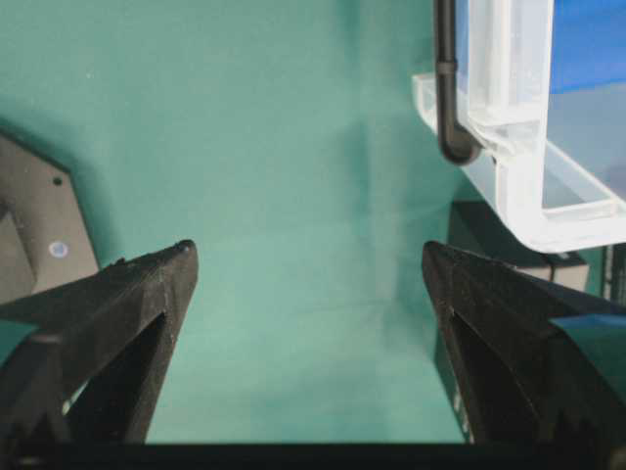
Find the depth of the surface at (603, 211). A rough figure will do. Say it as you would aloud. Answer: twenty-six centimetres
Find the depth of the surface at (295, 186). A rough figure will do. Say it as you would aloud. Answer: forty-one centimetres
Next: the surface at (493, 83) or the surface at (291, 71), which is closer to the camera? Answer: the surface at (493, 83)
Which has the lower depth value, the surface at (424, 423) or the surface at (542, 90)? Answer: the surface at (542, 90)
Measure the surface at (493, 83) to the surface at (330, 303), straight line. A rough figure will do. Say it as you would aloud. Answer: twenty-six centimetres
Roughly how far is the surface at (295, 186) from the surface at (424, 423) in the actual scene? A rough figure will do. Say it as you would aloud. Answer: twenty-five centimetres
